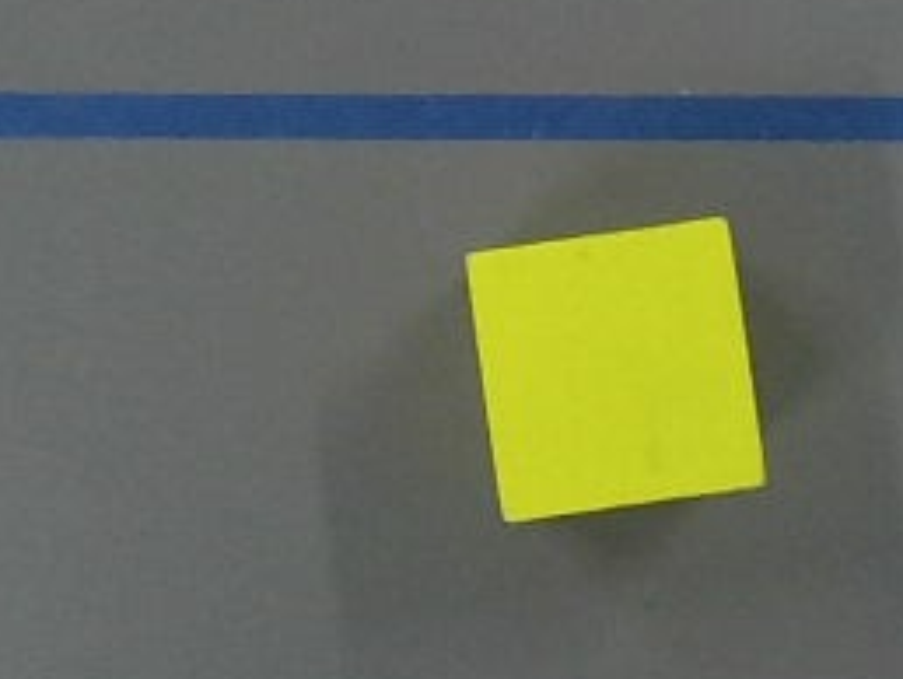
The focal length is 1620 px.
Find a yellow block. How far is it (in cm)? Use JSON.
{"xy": [614, 351], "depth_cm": 30.6}
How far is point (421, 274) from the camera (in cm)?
35.4
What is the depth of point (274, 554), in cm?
35.0
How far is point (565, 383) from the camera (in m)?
0.306
